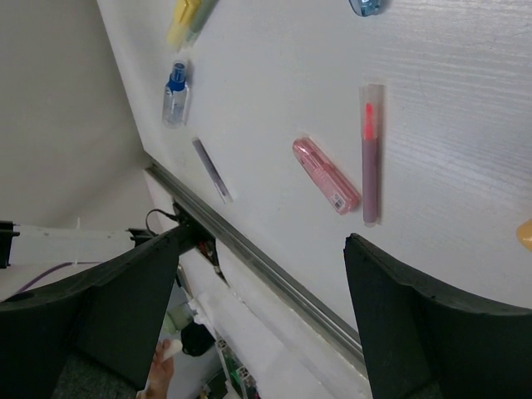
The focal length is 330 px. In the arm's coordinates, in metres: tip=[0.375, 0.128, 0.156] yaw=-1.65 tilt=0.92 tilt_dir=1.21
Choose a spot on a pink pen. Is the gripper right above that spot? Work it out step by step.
Pink pen: pixel (341, 193)
Going straight down, the gripper lands at: (429, 148)
Offset right in the picture ~ -0.059 m
Offset up in the picture ~ -0.067 m
Picture right, in the arm's axes = (cos(yaw), sin(yaw)) = (cos(-1.65), sin(-1.65)) = (-0.079, -0.997)
Picture up, in the arm's axes = (-sin(yaw), cos(yaw)) = (0.997, -0.079)
Move = offset right * picture right + offset up * picture up = -0.059 * (-0.079, -0.997) + (-0.067) * (0.997, -0.079) = (-0.062, 0.064) m
Target = tip + move = (0.375, 0.128) + (-0.062, 0.064) = (0.313, 0.192) m
Length of the move = sqrt((-0.062)**2 + 0.064**2) = 0.089 m
Lined up (within 0.02 m)? 0.089 >= 0.02, so no
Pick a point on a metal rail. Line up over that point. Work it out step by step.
Metal rail: pixel (324, 320)
Going straight down, the gripper lands at: (429, 148)
Offset right in the picture ~ -0.068 m
Offset up in the picture ~ -0.293 m
Picture right, in the arm's axes = (cos(yaw), sin(yaw)) = (cos(-1.65), sin(-1.65)) = (-0.079, -0.997)
Picture up, in the arm's axes = (-sin(yaw), cos(yaw)) = (0.997, -0.079)
Move = offset right * picture right + offset up * picture up = -0.068 * (-0.079, -0.997) + (-0.293) * (0.997, -0.079) = (-0.287, 0.091) m
Target = tip + move = (0.375, 0.128) + (-0.287, 0.091) = (0.088, 0.219) m
Length of the move = sqrt((-0.287)**2 + 0.091**2) = 0.301 m
Lined up to begin with (within 0.02 m)? 0.301 >= 0.02, so no
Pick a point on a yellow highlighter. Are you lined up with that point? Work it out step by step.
Yellow highlighter: pixel (174, 36)
Going straight down, the gripper lands at: (429, 148)
Offset right in the picture ~ -0.354 m
Offset up in the picture ~ 0.019 m
Picture right, in the arm's axes = (cos(yaw), sin(yaw)) = (cos(-1.65), sin(-1.65)) = (-0.079, -0.997)
Picture up, in the arm's axes = (-sin(yaw), cos(yaw)) = (0.997, -0.079)
Move = offset right * picture right + offset up * picture up = -0.354 * (-0.079, -0.997) + 0.019 * (0.997, -0.079) = (0.047, 0.351) m
Target = tip + move = (0.375, 0.128) + (0.047, 0.351) = (0.422, 0.479) m
Length of the move = sqrt(0.047**2 + 0.351**2) = 0.354 m
Lined up (within 0.02 m)? 0.354 >= 0.02, so no
